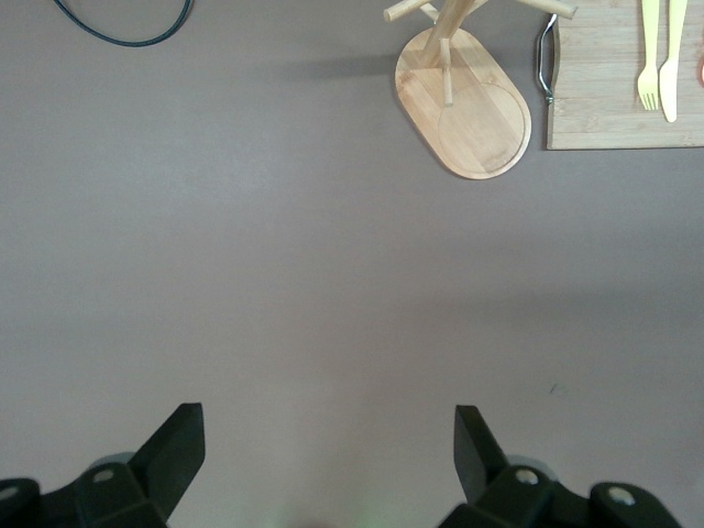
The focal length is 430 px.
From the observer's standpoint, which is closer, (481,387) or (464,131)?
(464,131)

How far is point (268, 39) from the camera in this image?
572 mm

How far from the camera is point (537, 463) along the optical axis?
26.51 inches

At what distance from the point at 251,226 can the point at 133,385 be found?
312 mm

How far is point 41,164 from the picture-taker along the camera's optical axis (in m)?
0.599

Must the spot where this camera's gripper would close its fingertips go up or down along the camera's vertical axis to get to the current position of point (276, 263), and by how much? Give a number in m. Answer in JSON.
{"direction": "up", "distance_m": 0.070}

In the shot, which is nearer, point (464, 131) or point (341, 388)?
point (464, 131)

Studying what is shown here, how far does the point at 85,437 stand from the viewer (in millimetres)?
668

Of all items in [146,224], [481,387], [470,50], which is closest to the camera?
[470,50]

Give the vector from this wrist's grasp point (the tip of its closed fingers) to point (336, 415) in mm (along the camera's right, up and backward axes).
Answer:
(-20, -165, -497)

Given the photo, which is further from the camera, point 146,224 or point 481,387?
point 481,387

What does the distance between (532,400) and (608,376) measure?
0.121 metres

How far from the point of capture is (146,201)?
0.608 meters

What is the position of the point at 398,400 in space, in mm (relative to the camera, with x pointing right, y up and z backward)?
(67, -204, -657)

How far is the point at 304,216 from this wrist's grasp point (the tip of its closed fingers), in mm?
472

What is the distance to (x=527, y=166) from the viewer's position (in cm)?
59.8

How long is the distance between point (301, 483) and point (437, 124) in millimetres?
584

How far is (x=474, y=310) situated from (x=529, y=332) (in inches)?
3.59

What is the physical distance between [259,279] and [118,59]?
35.6 centimetres

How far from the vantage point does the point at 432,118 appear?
1.894ft

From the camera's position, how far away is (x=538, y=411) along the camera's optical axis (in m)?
0.659

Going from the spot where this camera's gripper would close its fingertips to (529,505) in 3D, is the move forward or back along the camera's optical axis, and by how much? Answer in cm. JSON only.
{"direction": "back", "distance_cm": 7.0}

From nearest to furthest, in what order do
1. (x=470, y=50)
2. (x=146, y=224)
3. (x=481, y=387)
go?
(x=470, y=50) → (x=146, y=224) → (x=481, y=387)

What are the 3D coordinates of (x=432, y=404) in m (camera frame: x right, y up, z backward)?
(0.120, -0.209, -0.658)

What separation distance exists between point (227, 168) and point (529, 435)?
2.002 ft

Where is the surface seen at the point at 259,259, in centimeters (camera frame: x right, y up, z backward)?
(-14.0, 1.4, -62.1)

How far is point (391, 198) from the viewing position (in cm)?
60.7
